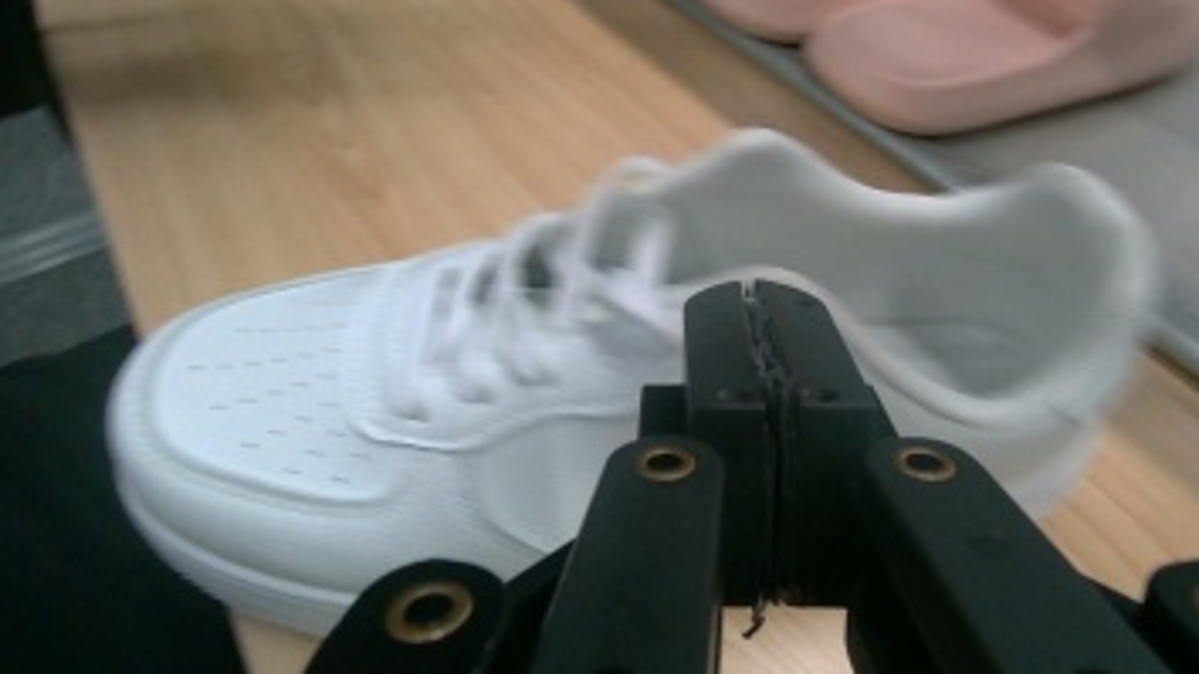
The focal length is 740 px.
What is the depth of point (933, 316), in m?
0.223
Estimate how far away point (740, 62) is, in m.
0.388
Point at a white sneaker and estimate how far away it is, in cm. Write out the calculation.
Location: (370, 418)
Edges: (113, 453), (1152, 277)
Span in pixels = √((1152 - 113)² + (453 - 277)²) = 1054 px
Actual span ≈ 25.4 cm
Depth = focal length × actual span / span in pixels = 740 × 25.4 / 1054 = 17.8 cm
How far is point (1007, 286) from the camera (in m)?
0.208
